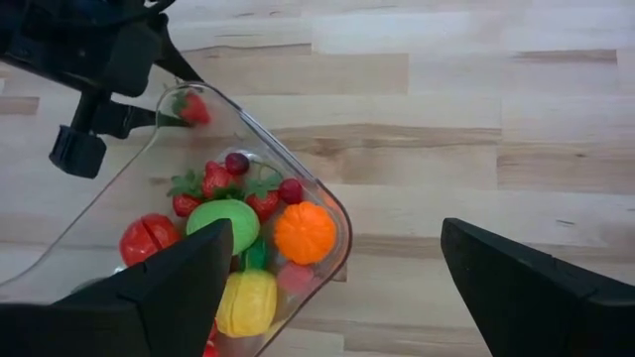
- right of the claw: the red tomato @ x=147, y=238? Return a boolean.
= False
- right of the claw: the lime-green fruit @ x=241, y=220? Return a boolean.
= False
- Along the gripper's pointing direction, how far is the fingertip plane from the red tomato @ x=147, y=238? Measure in mm. No need to be exact.
= 147
- how far in front of the tool tip is the lime-green fruit @ x=241, y=220, along the approach
Measure in mm. No need to be exact.
= 140
